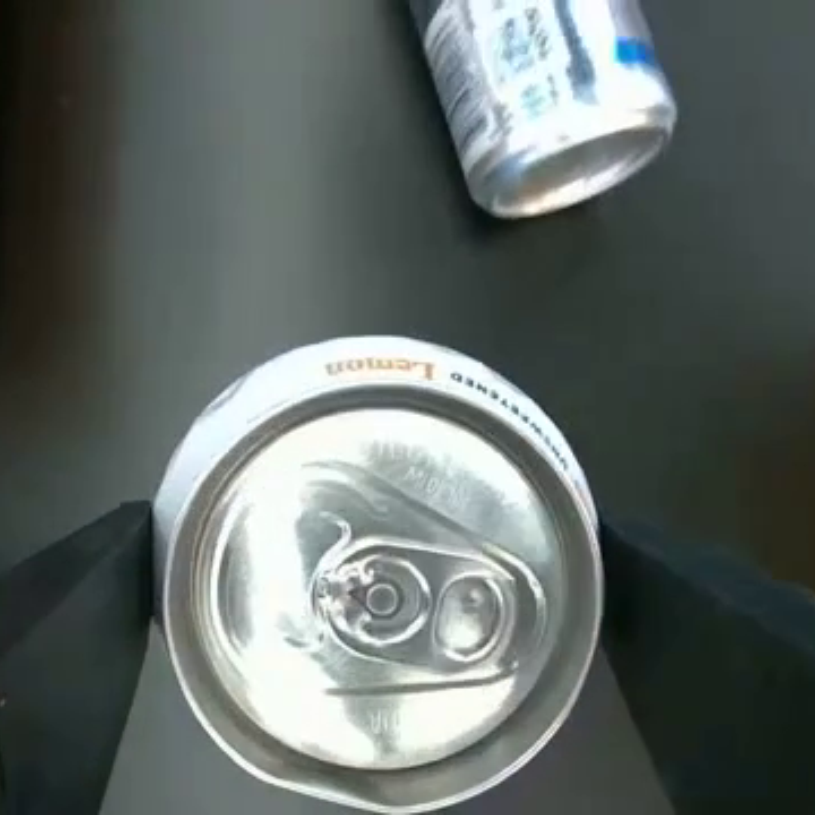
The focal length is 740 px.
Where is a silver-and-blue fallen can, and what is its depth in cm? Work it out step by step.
Position in the image: (539, 103)
Edges: (446, 117), (653, 51)
Size in the image = √((653 - 446)² + (117 - 51)²) = 217 px
True size ≈ 4.9 cm
Distance from the camera = focal length × true size / size in the image = 740 × 4.9 / 217 = 16.7 cm
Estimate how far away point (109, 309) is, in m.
0.22
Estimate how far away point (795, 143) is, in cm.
20.8
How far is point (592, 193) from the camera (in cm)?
19.6
